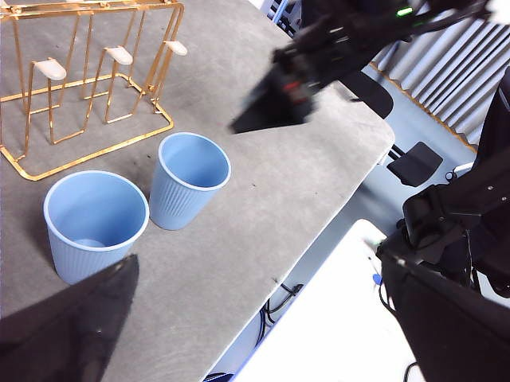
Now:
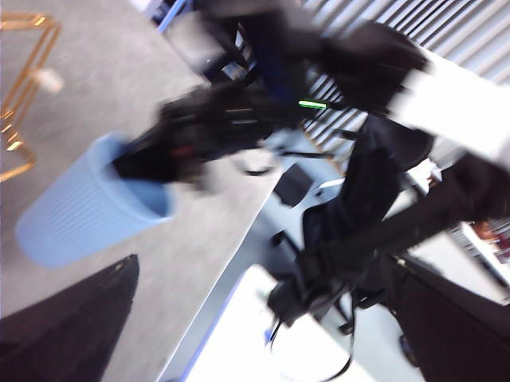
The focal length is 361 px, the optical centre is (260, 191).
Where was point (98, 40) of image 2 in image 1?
[218, 32]
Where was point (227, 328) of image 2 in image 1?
[335, 265]
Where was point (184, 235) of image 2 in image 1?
[293, 186]
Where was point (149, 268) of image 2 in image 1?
[262, 208]
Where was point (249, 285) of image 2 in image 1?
[357, 233]
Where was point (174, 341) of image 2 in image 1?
[285, 267]
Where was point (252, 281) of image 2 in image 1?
[361, 230]
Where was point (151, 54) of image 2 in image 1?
[262, 39]
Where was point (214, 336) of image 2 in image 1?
[322, 269]
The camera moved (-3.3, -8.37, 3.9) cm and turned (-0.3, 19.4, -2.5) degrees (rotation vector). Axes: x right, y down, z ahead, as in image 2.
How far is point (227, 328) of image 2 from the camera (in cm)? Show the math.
In image 1: (335, 265)
Lens distortion: small
With the camera's turn undone = (335, 265) rotated by (0.3, -19.4, 2.5) degrees = (208, 263)
Parallax in y = 263 - 328 = -65 px
Pixels from centre = 263 - 191 = 72 px
Depth = (focal length * move down - pixels from centre * move ahead) / parallax = (361 * (-8.37) - 72 * 3.9) / (-65) = (-3021.57 - 280.8) / (-65) = -3302.37 / (-65) = 50.8 cm
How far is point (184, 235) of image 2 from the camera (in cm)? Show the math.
In image 1: (293, 186)
Lens distortion: small
With the camera's turn undone = (293, 186) rotated by (0.3, -19.4, 2.5) degrees = (169, 183)
Parallax in y = 183 - 235 = -52 px
Pixels from centre = 183 - 191 = -8 px
Depth = (focal length * move down - pixels from centre * move ahead) / parallax = (361 * (-8.37) - (-8) * 3.9) / (-52) = (-3021.57 - (-31.2)) / (-52) = -2990.37 / (-52) = 57.5 cm
